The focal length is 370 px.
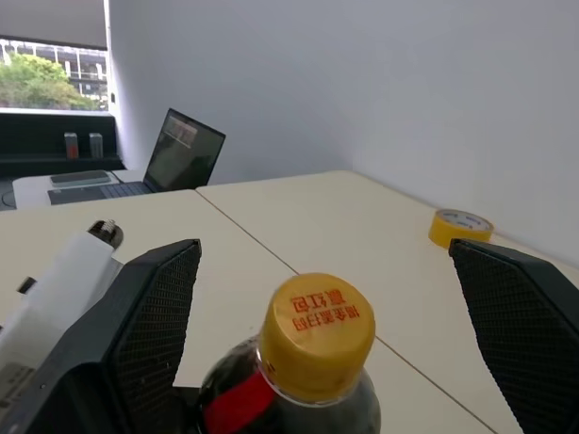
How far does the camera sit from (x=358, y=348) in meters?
0.086

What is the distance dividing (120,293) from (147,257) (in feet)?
0.051

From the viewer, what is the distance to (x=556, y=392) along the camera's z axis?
0.212 feet

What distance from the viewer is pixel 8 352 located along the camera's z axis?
106 millimetres

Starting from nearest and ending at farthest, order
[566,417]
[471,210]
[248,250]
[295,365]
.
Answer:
[566,417] → [295,365] → [248,250] → [471,210]

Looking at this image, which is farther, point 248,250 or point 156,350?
point 248,250

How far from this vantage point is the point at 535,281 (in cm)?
7.2

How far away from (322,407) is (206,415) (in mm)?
37

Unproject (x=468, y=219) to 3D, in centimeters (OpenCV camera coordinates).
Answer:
(27.4, 0.4, 57.1)

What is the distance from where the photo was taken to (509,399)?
7.8cm

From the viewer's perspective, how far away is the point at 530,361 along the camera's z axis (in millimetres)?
71

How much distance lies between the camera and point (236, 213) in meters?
0.581

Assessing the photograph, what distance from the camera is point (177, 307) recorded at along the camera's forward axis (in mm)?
85

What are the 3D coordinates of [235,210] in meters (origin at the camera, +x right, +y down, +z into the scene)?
(-0.085, -0.010, 0.588)

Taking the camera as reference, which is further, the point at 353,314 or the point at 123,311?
the point at 353,314

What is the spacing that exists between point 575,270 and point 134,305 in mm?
641

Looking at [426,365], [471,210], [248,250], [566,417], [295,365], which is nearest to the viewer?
[566,417]

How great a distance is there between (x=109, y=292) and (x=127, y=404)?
2.0cm

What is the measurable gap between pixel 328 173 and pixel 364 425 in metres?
0.736

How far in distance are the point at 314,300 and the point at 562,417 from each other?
5.2 centimetres

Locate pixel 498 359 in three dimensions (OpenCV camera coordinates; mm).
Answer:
(46, 31, 81)

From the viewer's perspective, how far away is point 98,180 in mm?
925

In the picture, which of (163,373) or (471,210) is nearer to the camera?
(163,373)
